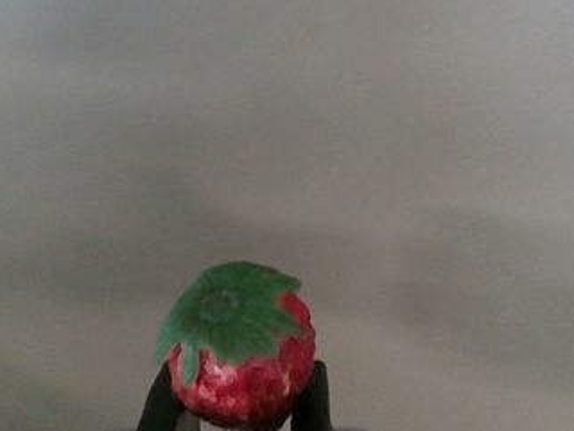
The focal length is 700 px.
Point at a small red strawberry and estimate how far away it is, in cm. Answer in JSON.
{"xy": [235, 340], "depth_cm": 13.8}
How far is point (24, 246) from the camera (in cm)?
25.3
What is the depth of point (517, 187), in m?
0.206
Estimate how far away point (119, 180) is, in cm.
23.6
